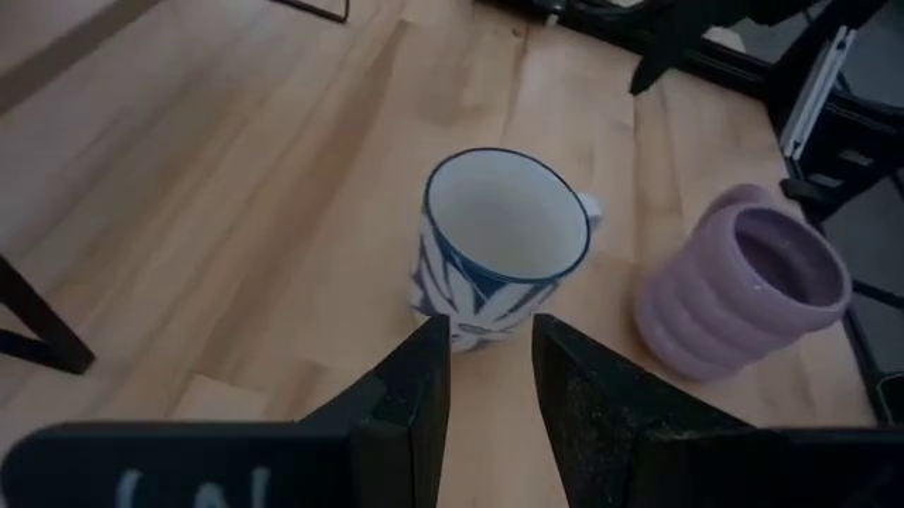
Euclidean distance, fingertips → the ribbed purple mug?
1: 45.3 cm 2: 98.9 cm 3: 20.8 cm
3
